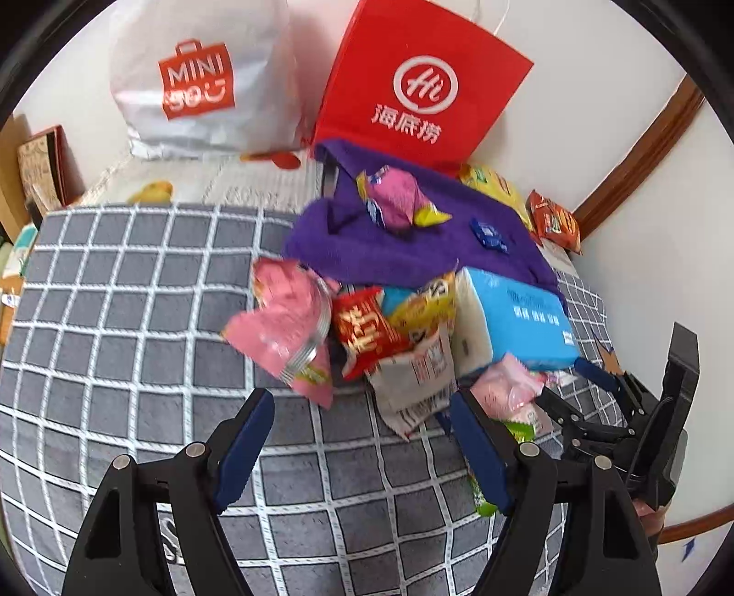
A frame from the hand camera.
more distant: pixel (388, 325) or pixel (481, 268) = Pixel (481, 268)
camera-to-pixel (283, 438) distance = 16 cm
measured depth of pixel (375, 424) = 19 cm
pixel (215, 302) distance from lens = 19 cm
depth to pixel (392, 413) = 19 cm
